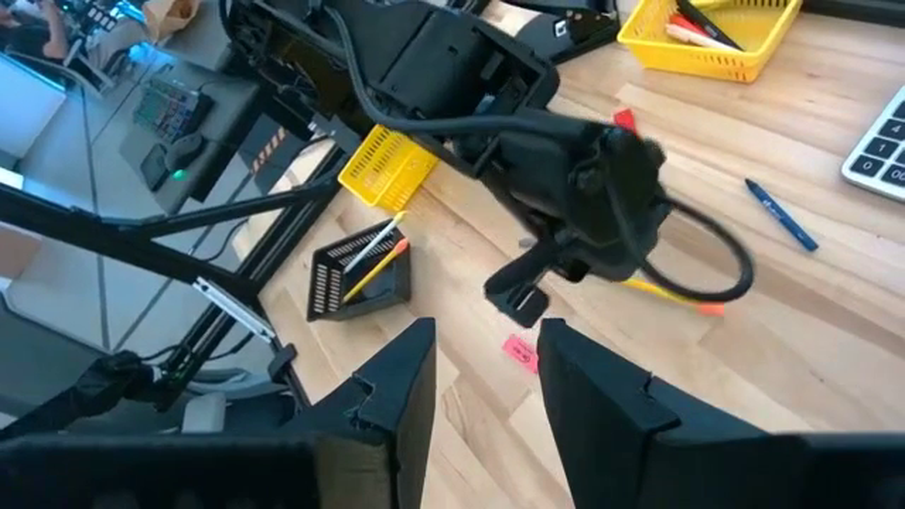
Query: Sorting the blue pen at (768, 202) and the pink eraser at (519, 351) by pixel row counted from the top, smallest first, which ends up first in the list: the blue pen at (768, 202) or the pink eraser at (519, 351)?
a) the pink eraser
b) the blue pen
Result: b
Query: A person stands opposite the camera, facing it. Is 'reach left from the blue pen at (768, 202)' the right advice for getting the pink eraser at (519, 351)?
a) yes
b) no
Result: b
Query: To make the pink eraser at (519, 351) bump the blue pen at (768, 202) by a sideways shove, should the shove go leftward or rightward, as the camera sees it?
a) leftward
b) rightward
Result: b
